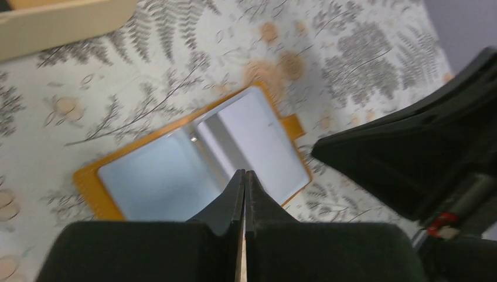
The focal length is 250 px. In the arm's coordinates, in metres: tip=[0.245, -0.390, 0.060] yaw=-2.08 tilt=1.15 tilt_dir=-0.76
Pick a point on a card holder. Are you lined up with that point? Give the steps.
Card holder: pixel (156, 181)
Where the gripper would land if lowered vertically: (217, 180)
Error right in the picture ≈ -0.044 m
Error up in the picture ≈ -0.003 m
Picture right, in the arm's axes = (cos(yaw), sin(yaw)) = (cos(-2.08), sin(-2.08)) = (-0.487, -0.873)
Picture up, in the arm's axes = (-sin(yaw), cos(yaw)) = (0.873, -0.487)
Move = error right × picture right + error up × picture up = -0.044 × (-0.487, -0.873) + (-0.003) × (0.873, -0.487) = (0.019, 0.040) m
New position = tip + move = (0.245, -0.390) + (0.019, 0.040) = (0.264, -0.350) m
Distance to move = √(0.019² + 0.040²) = 0.044 m
Lined up (within 0.02 m)? 0.044 ≥ 0.02, so no
